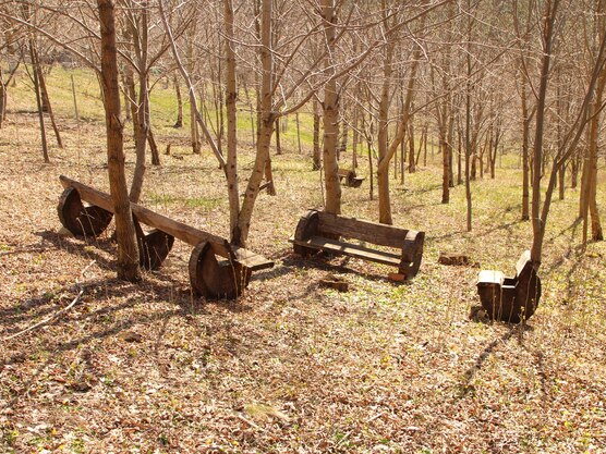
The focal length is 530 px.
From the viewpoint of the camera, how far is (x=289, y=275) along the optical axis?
812 centimetres

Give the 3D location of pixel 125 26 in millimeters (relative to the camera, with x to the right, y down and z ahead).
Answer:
(-5014, -5682, 15264)

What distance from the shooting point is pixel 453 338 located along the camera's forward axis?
6.18m

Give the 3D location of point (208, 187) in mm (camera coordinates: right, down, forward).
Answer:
(-2606, -1086, 14848)

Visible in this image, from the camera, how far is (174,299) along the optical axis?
20.4 ft

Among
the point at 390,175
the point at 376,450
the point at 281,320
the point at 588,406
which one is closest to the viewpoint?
the point at 376,450

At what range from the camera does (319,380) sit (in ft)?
16.2

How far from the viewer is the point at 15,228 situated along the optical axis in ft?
26.9

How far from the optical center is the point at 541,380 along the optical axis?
5239 mm

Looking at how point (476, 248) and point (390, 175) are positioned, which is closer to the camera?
point (476, 248)

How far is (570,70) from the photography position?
1749 centimetres

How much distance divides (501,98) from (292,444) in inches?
812

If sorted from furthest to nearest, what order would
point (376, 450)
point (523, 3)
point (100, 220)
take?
point (523, 3) → point (100, 220) → point (376, 450)

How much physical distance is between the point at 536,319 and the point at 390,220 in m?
6.11

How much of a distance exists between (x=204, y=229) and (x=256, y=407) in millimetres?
5984

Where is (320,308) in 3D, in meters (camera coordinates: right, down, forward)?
(0.23, 1.04, 6.79)

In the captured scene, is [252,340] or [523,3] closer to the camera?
[252,340]

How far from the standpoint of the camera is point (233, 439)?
4.00 meters

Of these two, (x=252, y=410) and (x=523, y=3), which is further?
(x=523, y=3)

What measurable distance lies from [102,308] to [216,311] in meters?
1.19

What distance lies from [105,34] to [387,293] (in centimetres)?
497

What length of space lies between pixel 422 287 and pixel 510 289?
5.83 ft

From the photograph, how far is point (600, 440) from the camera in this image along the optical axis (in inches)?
170
